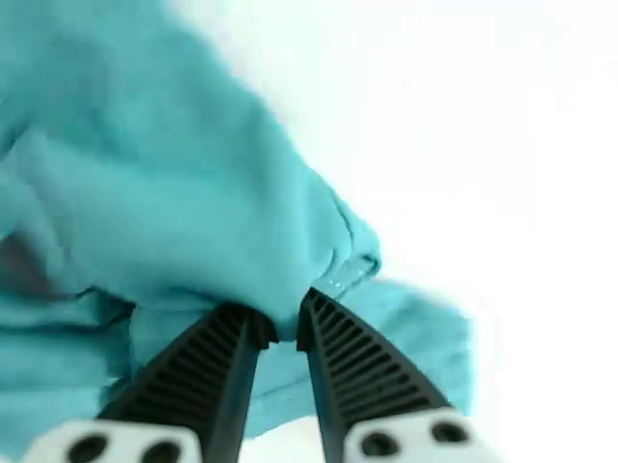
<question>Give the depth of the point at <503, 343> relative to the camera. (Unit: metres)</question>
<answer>Around 0.196 metres</answer>
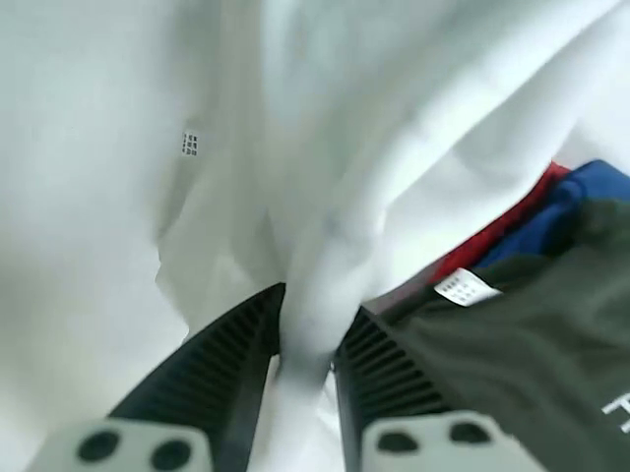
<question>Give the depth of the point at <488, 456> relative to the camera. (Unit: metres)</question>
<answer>Around 0.070 metres</answer>
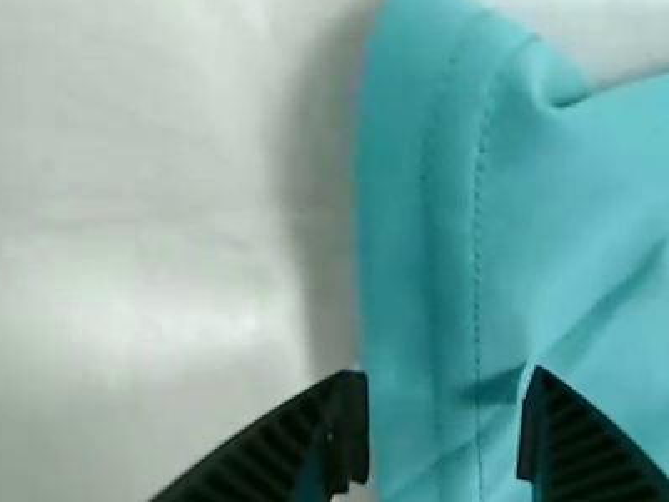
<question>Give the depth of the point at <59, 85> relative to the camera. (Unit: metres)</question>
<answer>Around 0.122 metres</answer>
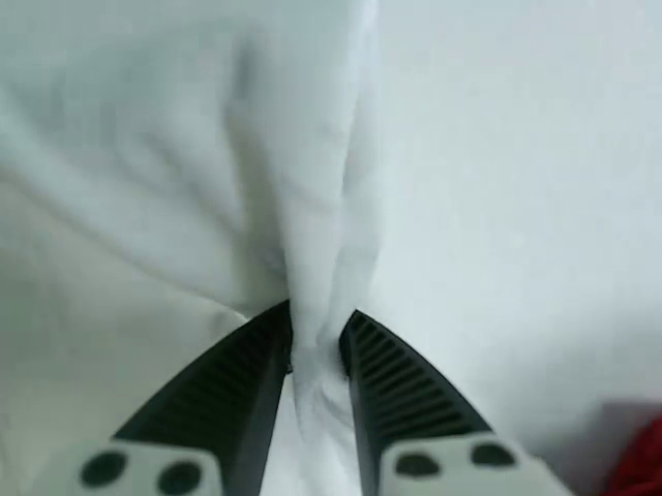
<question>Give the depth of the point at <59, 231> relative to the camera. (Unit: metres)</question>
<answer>Around 0.148 metres</answer>
